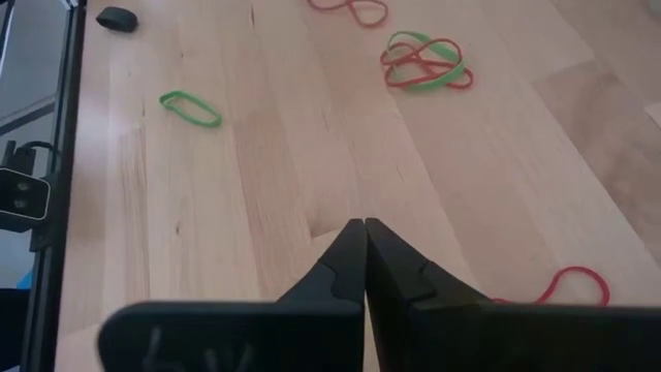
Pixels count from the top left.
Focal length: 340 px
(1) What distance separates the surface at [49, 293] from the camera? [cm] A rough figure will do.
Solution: roughly 29 centimeters
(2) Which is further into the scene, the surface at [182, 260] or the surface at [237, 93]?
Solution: the surface at [237, 93]
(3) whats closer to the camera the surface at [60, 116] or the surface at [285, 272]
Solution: the surface at [285, 272]
